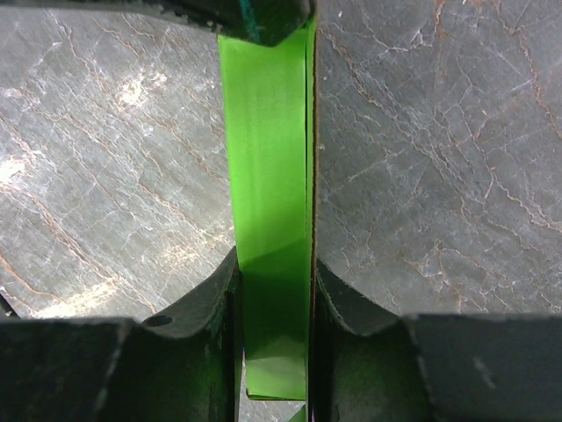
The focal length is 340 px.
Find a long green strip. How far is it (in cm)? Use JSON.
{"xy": [268, 83], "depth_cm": 8.5}
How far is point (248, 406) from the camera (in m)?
0.232
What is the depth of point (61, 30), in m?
0.168
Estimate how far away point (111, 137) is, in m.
0.183
